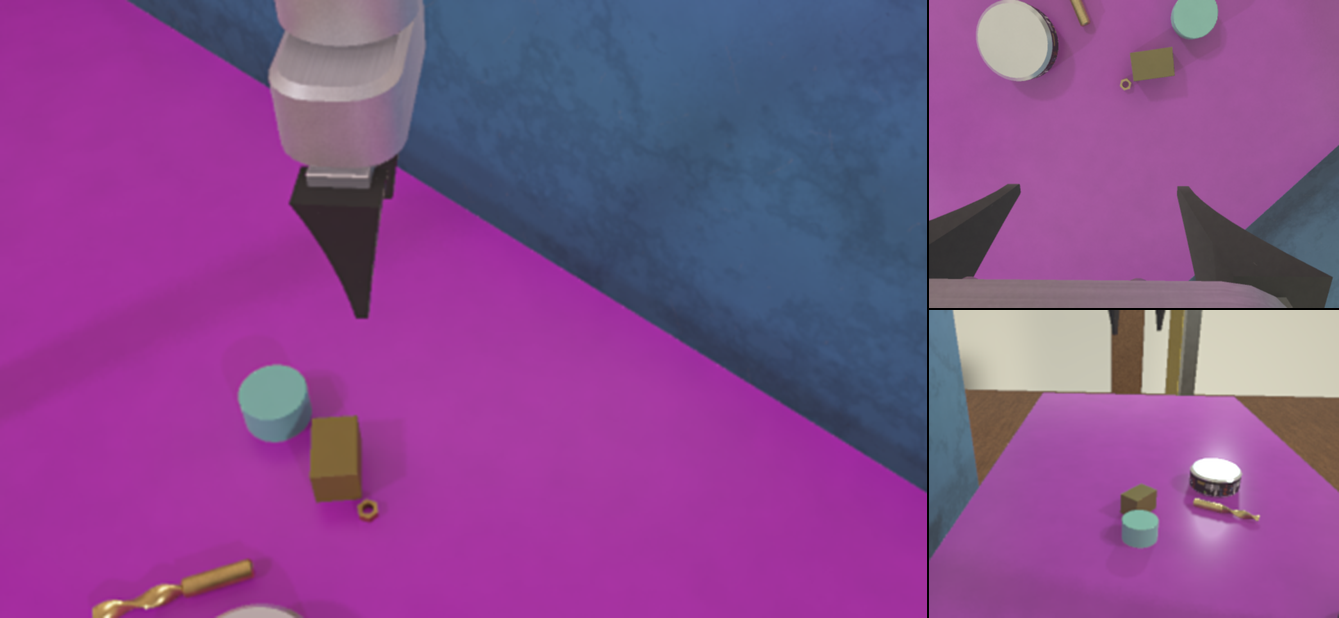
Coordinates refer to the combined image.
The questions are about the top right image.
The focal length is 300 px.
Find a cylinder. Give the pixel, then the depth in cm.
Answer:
[1194,18], 32.4 cm

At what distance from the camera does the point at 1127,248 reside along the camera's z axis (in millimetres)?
453

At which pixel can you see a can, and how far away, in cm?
[1016, 40], 32.8 cm

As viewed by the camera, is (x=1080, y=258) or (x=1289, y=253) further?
(x=1289, y=253)

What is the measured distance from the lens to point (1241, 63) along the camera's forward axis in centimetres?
36.5

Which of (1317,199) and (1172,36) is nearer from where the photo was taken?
(1172,36)

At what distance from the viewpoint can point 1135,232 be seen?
0.444m

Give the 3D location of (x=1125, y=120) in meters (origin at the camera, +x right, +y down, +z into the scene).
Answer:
(-0.011, -0.044, 0.390)

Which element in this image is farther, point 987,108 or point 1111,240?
point 1111,240

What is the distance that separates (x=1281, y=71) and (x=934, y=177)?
48.5cm

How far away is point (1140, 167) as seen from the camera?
16.16 inches

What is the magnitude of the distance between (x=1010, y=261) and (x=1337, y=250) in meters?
0.591

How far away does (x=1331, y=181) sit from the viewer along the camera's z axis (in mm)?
689

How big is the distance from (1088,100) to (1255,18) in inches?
8.71

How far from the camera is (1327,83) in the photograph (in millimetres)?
370

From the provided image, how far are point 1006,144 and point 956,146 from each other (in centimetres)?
7.0

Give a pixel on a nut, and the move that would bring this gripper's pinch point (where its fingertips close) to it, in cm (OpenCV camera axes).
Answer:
(1122,86), offset (0.3, -10.0, 22.3)

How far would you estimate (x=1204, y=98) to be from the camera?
0.379 meters

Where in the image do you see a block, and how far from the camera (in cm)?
(1152, 64), 33.6 cm

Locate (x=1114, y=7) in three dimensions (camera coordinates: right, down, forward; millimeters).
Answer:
(-23, -171, 348)

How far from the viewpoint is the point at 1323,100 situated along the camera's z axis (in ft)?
1.237
